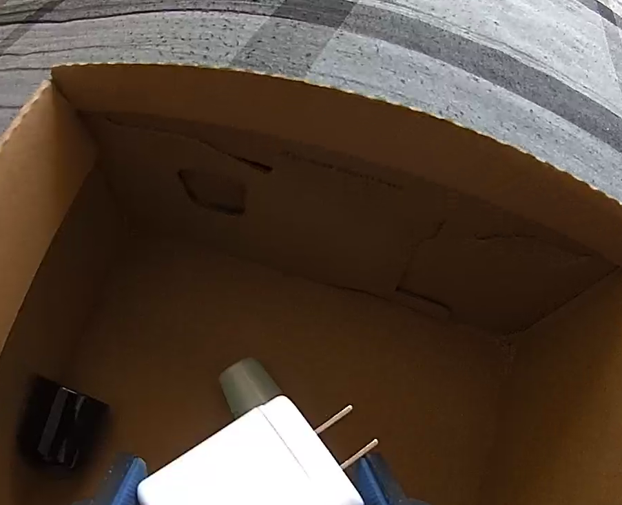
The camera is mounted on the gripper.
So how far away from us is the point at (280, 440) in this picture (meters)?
0.098
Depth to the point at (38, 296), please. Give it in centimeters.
14.4
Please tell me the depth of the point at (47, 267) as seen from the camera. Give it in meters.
0.145
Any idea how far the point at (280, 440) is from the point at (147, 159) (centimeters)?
12.1
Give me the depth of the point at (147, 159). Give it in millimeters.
161
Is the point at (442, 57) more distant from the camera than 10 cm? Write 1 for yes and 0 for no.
1
